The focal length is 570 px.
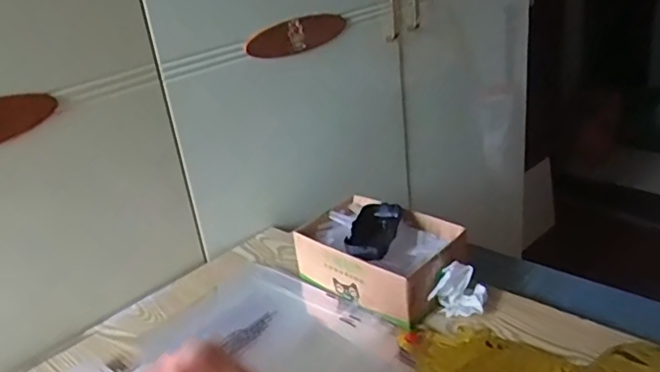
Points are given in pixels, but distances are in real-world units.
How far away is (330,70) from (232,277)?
50.2 centimetres

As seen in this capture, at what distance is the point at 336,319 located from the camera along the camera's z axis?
2.161 ft

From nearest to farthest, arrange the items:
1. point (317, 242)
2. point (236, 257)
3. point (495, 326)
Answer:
point (495, 326) → point (317, 242) → point (236, 257)

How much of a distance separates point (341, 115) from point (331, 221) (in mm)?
466

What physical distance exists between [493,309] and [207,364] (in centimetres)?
37.1

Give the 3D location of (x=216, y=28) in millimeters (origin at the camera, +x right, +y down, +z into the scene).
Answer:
(-241, -333, 1199)

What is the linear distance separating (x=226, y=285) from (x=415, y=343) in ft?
0.910

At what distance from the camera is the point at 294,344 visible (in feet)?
2.146

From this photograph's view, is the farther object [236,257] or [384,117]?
[384,117]

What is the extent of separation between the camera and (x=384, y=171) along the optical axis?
123.3 centimetres

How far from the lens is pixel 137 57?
69.7 cm

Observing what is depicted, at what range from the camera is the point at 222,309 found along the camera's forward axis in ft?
2.318

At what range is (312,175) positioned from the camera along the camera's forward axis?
1.260 meters

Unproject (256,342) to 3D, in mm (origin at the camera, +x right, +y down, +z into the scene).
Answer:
(-84, 180, 652)

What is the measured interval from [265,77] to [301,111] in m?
0.102

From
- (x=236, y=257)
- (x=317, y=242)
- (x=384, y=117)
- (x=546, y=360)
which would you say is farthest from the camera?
(x=384, y=117)

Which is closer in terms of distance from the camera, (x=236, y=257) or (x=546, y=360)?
(x=546, y=360)

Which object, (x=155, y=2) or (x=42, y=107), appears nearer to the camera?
(x=42, y=107)

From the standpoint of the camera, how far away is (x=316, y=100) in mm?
1156

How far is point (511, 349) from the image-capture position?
0.581 m

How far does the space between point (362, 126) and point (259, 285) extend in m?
0.536

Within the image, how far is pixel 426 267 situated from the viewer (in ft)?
2.059

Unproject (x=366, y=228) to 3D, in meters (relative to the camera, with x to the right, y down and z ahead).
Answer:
(0.047, 0.055, 0.736)
